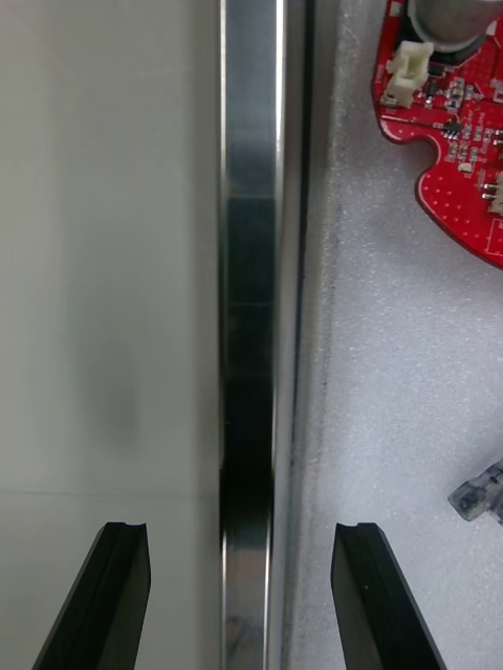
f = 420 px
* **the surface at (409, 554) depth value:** 12 cm
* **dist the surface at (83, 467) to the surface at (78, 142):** 9 cm
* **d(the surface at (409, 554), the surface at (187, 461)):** 7 cm
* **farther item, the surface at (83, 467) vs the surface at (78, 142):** the surface at (83, 467)
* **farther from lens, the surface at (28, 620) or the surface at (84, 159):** the surface at (28, 620)
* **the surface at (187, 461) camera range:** 12 cm
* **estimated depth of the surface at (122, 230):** 10 cm
